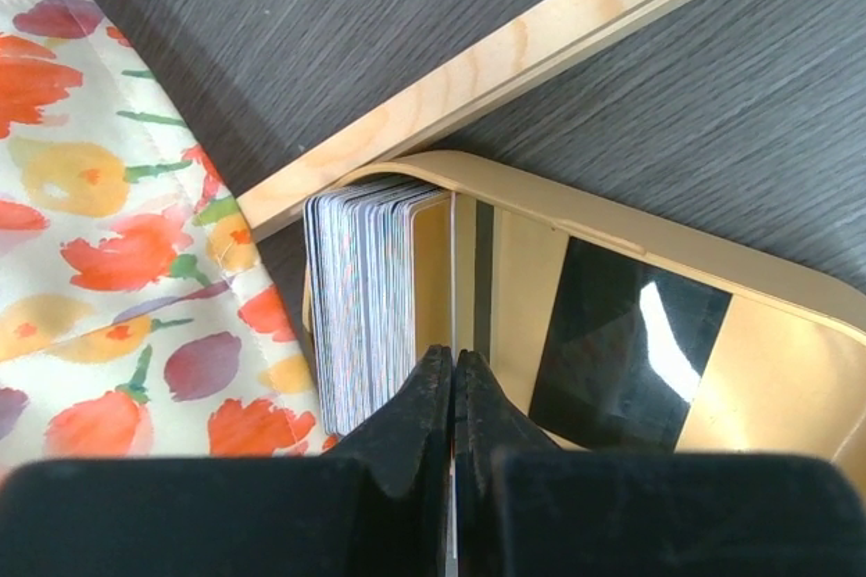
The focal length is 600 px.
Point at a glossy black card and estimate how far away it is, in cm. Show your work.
Pixel: (621, 351)
Opposite edges: (549, 331), (696, 384)
Apparent span = √((696 - 549)² + (384 - 331)²) = 156 px
True span ≈ 5.2 cm
Depth = focal length · true span / apparent span = 600 · 5.2 / 156 = 20.0 cm
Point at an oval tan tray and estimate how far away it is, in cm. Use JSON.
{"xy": [844, 323], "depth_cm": 13.7}
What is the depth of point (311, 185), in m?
0.201
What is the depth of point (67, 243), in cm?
19.3
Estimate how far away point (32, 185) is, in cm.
19.3
